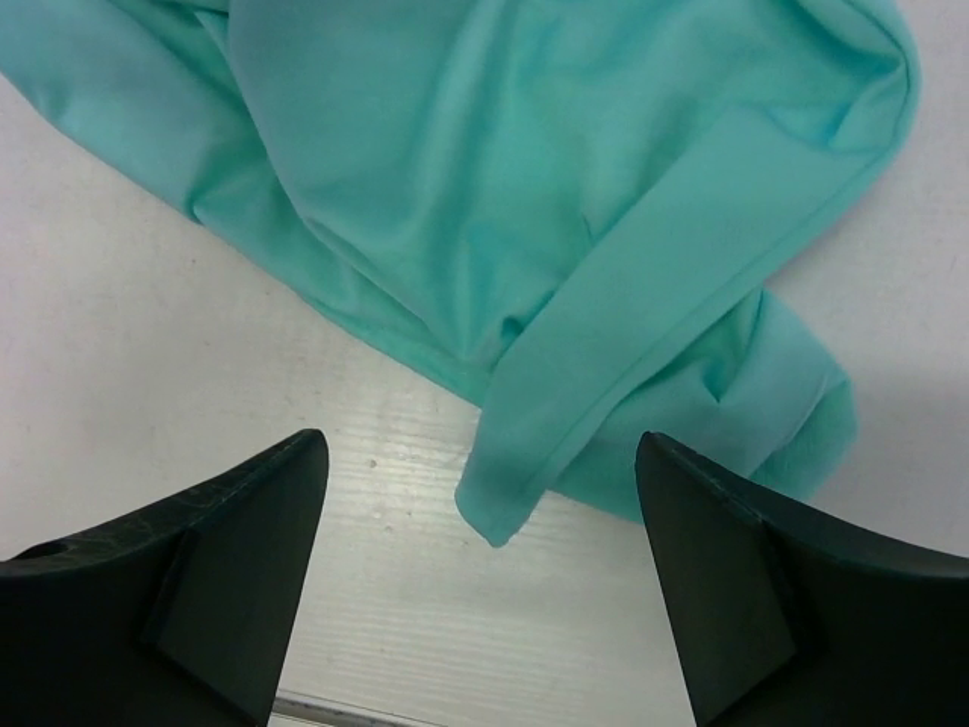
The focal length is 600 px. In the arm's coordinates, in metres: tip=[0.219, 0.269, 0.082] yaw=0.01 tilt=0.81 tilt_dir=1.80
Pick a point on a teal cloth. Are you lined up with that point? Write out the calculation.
Teal cloth: at (547, 197)
Where the gripper would land, going straight down: (511, 401)
Gap right in the image: about 0.010 m
Gap up in the image: about 0.071 m
Image right, in the arm's axes = (cos(yaw), sin(yaw)) = (cos(0.01), sin(0.01)) = (1.000, 0.010)
Image up, in the arm's axes = (-sin(yaw), cos(yaw)) = (-0.010, 1.000)
Move = gap right * image right + gap up * image up = 0.010 * (1.000, 0.010) + 0.071 * (-0.010, 1.000) = (0.009, 0.071) m
New position = tip + move = (0.219, 0.269) + (0.009, 0.071) = (0.228, 0.340) m
Length of the move = sqrt(0.009^2 + 0.071^2) = 0.072 m
Lined up (within 0.02 m)? 0.072 >= 0.02, so no
